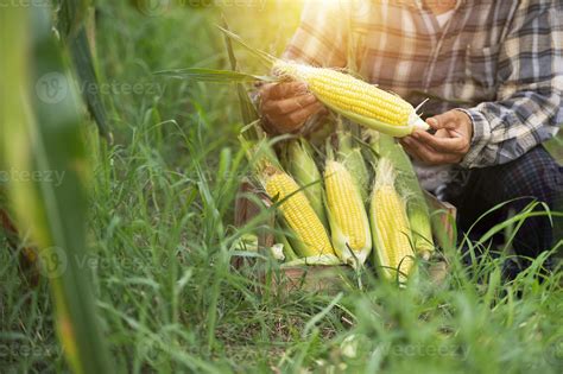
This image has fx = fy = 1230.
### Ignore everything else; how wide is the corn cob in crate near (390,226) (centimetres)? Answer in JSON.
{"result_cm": 5}

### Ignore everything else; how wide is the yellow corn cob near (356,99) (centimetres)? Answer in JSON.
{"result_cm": 6}

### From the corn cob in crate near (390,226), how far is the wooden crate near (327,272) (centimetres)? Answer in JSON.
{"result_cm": 17}

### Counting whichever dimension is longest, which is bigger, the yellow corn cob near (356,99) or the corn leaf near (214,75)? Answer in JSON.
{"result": "yellow corn cob"}

